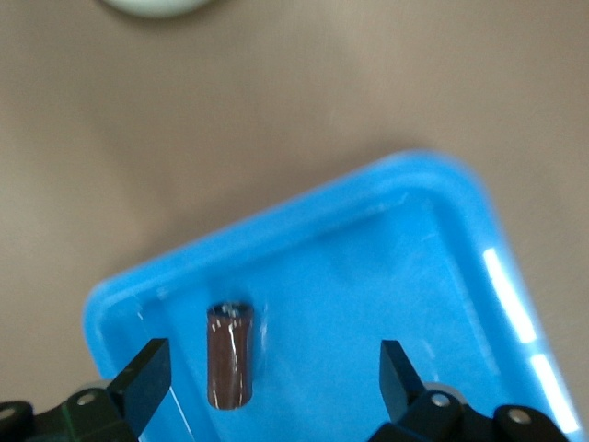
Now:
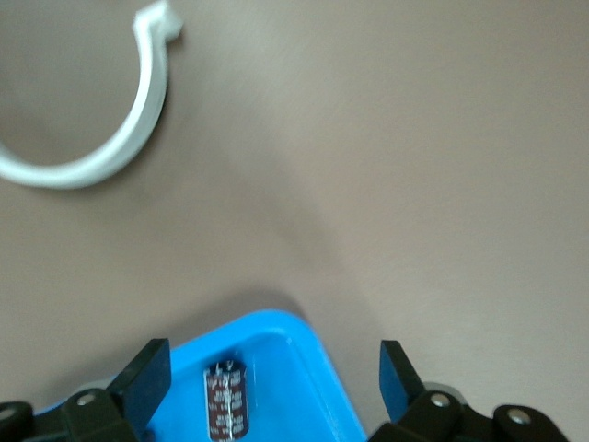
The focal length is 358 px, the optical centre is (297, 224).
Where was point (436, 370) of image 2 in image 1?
out of view
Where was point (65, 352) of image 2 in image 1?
[159, 214]
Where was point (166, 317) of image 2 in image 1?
[272, 176]
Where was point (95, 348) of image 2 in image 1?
[190, 211]
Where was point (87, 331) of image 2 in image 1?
[182, 191]
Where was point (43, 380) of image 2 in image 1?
[137, 244]
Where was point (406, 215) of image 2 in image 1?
out of view
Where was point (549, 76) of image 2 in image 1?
out of view
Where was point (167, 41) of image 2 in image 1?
out of view
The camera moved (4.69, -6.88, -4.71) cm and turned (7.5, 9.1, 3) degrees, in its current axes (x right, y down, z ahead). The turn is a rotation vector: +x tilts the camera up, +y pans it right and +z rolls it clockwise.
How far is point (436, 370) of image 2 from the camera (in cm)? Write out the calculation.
Same point in image 1: out of view, so can't triangulate
Depth by eye ≈ 25.3 cm
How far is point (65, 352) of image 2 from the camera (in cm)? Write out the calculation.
Same point in image 1: (159, 214)
Lens distortion: small
Without the rotation = (159, 214) rotated by (-7.5, -9.1, -3) degrees = (88, 272)
Shift in y = 272 - 352 = -80 px
Pixels from centre = 272 - 224 = 48 px
Depth = (focal length * move down - pixels from centre * move ahead) / shift = (358 * (-6.88) - 48 * (-4.71)) / (-80) = (-2463.04 - (-226.08)) / (-80) = -2236.96 / (-80) = 28.0 cm
